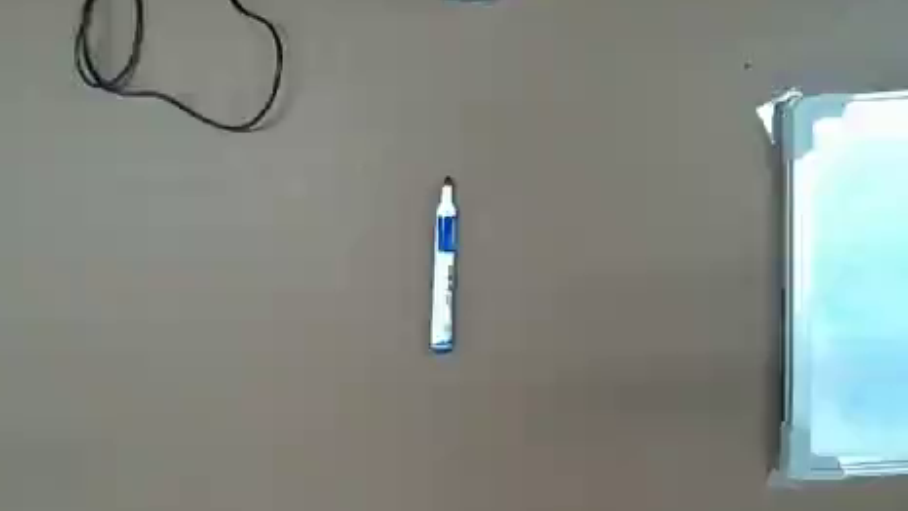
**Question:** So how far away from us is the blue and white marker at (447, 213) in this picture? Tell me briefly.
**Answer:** 58.9 cm from the camera.

